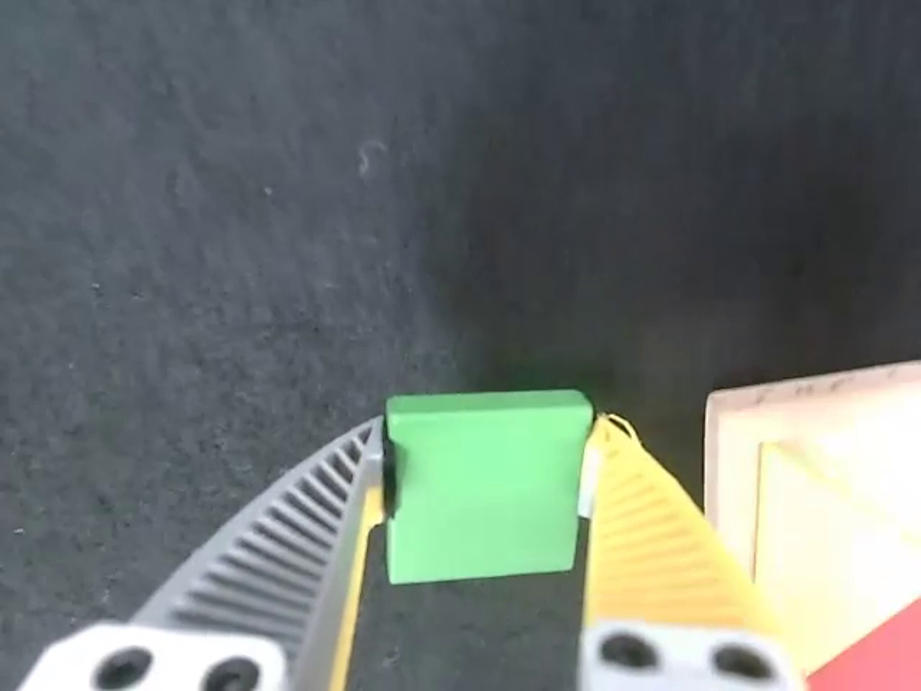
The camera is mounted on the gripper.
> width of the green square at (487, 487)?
36 millimetres
